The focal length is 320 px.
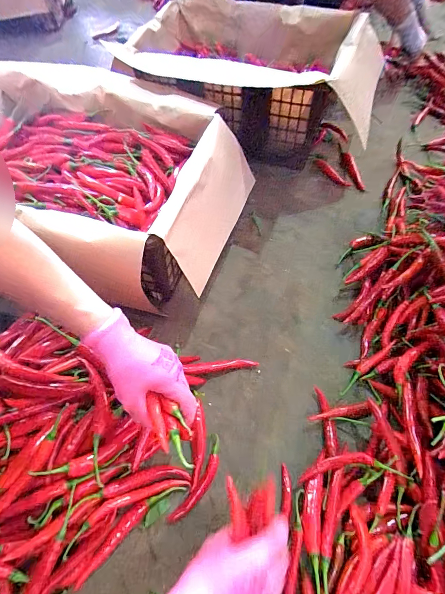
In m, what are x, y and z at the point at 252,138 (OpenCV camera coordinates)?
(0.073, -0.386, 0.780)

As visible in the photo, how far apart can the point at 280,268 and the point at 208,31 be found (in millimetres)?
729

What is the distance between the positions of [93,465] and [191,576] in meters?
0.191

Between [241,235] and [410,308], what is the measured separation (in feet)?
1.148

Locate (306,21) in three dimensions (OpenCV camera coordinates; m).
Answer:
(0.197, -0.647, 0.752)

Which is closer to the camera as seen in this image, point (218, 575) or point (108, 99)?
point (218, 575)

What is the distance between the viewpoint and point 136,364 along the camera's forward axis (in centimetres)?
36.1

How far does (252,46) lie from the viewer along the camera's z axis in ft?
2.698

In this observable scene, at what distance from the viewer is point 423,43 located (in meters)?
0.919

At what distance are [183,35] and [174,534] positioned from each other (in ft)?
3.669

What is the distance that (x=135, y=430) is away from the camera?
0.453 m

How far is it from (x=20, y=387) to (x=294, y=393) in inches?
16.05

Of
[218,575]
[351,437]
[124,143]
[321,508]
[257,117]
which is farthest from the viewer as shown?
[257,117]

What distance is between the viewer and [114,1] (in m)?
1.430

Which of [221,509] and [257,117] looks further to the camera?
[257,117]

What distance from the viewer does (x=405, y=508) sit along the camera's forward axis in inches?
16.48

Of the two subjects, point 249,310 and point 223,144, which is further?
point 249,310

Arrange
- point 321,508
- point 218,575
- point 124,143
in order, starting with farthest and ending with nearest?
point 124,143
point 321,508
point 218,575

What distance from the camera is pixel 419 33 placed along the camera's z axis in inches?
34.89

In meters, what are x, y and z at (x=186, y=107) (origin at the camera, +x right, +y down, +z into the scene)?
(-0.064, -0.342, 0.577)

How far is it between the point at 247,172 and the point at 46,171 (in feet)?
1.173

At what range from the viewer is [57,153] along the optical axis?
56.7 centimetres

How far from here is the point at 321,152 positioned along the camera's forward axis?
2.616 ft
